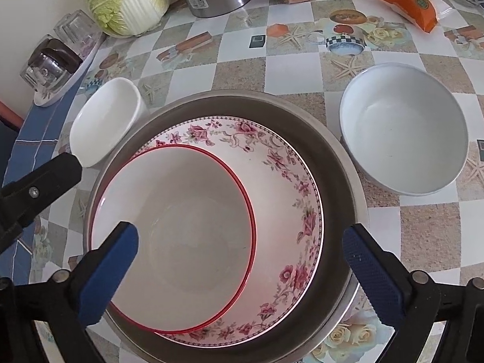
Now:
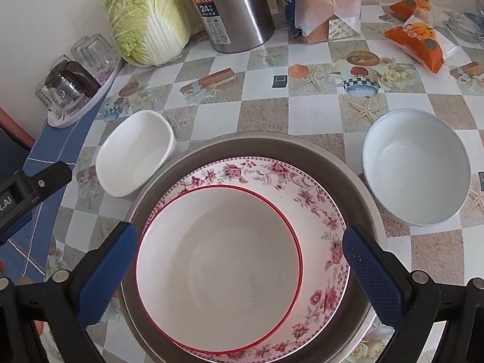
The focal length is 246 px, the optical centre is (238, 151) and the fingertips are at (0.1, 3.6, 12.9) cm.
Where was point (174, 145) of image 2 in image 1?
[143, 110]
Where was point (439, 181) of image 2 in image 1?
[432, 145]
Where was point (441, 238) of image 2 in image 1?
[436, 211]
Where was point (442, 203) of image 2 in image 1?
[435, 171]
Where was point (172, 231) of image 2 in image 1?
[130, 197]
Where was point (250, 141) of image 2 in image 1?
[216, 100]
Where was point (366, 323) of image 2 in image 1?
[345, 304]
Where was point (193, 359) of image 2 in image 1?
[158, 338]
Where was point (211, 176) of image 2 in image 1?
[176, 139]
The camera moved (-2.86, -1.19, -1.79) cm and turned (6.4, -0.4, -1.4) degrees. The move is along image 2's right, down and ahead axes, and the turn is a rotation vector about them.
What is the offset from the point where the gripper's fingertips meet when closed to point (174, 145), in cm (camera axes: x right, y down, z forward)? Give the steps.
Match in image 1: (143, 110)
Lens distortion: too large to triangulate
Depth by eye ~ 26.6 cm
Right of the camera = (x - centre x) * depth / focal length = (174 - 238) * 26.6 / 246 = -6.9 cm
Down from the camera = (y - centre y) * depth / focal length = (145 - 151) * 26.6 / 246 = -0.6 cm
From the fingertips = (right, down, depth) - fingertips = (-6.9, -0.6, 26.6) - (0.1, 3.6, 12.9) = (-7.0, -4.2, 13.7) cm
Would the fingertips close on that exact spot? no
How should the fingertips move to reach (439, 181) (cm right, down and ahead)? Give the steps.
Match in image 1: (432, 145)
Lens distortion: too large to triangulate
Depth by eye ~ 18.1 cm
Right of the camera ~ 19.8 cm
Down from the camera ~ 2.9 cm
From the fingertips = (right, down, depth) - fingertips = (19.8, 2.9, 18.1) - (0.1, 3.6, 12.9) = (19.7, -0.7, 5.2) cm
Would the fingertips close on that exact spot? no
